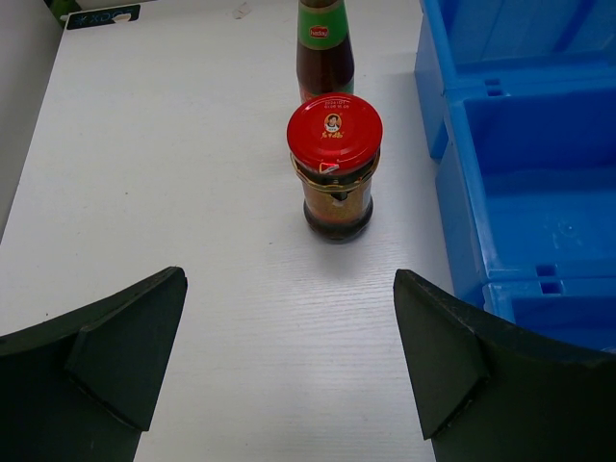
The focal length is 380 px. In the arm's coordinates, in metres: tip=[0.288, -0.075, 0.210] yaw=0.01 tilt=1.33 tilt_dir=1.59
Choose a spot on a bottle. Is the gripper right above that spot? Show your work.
Bottle: at (325, 64)
Where the gripper would land: (313, 352)
Gap right in the picture ≈ 0.019 m
Gap up in the picture ≈ 0.213 m
Picture right, in the arm's axes = (cos(yaw), sin(yaw)) = (cos(0.01), sin(0.01)) = (1.000, 0.010)
Picture up, in the arm's axes = (-sin(yaw), cos(yaw)) = (-0.010, 1.000)
Move = gap right × picture right + gap up × picture up = 0.019 × (1.000, 0.010) + 0.213 × (-0.010, 1.000) = (0.017, 0.213) m
New position = tip + move = (0.288, -0.075) + (0.017, 0.213) = (0.305, 0.138) m
Length of the move = √(0.017² + 0.213²) = 0.214 m
Lined up (within 0.02 m)? 0.214 ≥ 0.02, so no
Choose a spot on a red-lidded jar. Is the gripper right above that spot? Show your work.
Red-lidded jar: at (334, 132)
Where the gripper would land: (313, 352)
Gap right in the picture ≈ 0.023 m
Gap up in the picture ≈ 0.123 m
Picture right, in the arm's axes = (cos(yaw), sin(yaw)) = (cos(0.01), sin(0.01)) = (1.000, 0.010)
Picture up, in the arm's axes = (-sin(yaw), cos(yaw)) = (-0.010, 1.000)
Move = gap right × picture right + gap up × picture up = 0.023 × (1.000, 0.010) + 0.123 × (-0.010, 1.000) = (0.022, 0.123) m
New position = tip + move = (0.288, -0.075) + (0.022, 0.123) = (0.310, 0.048) m
Length of the move = √(0.022² + 0.123²) = 0.125 m
Lined up (within 0.02 m)? 0.125 ≥ 0.02, so no
